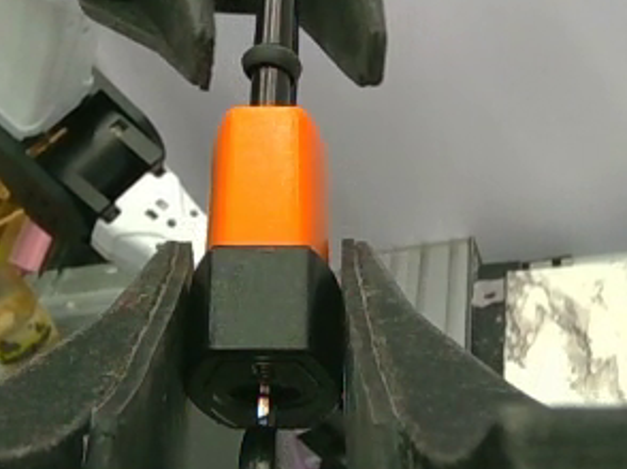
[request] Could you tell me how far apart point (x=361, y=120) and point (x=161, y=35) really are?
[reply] 58.0 cm
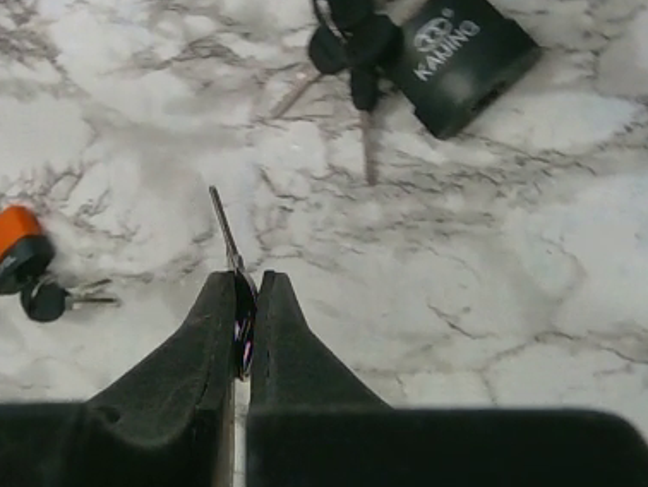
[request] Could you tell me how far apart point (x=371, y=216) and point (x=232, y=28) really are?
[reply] 13.0 cm
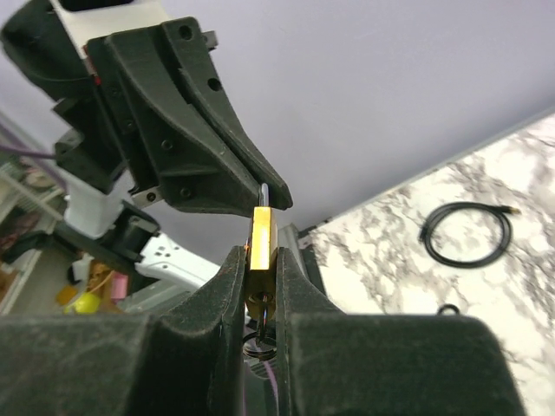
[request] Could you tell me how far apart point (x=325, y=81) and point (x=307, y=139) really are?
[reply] 12.1 cm
